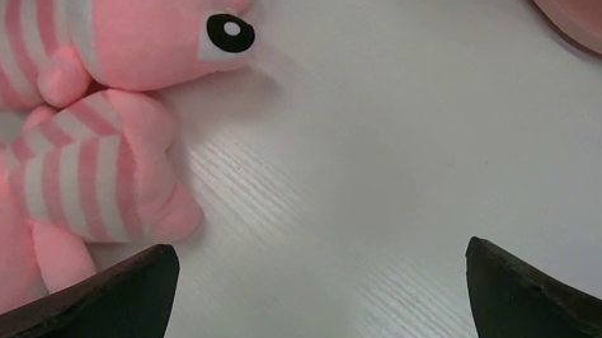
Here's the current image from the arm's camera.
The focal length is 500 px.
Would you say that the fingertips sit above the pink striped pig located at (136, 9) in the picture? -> no
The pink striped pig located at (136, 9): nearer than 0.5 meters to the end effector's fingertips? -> yes
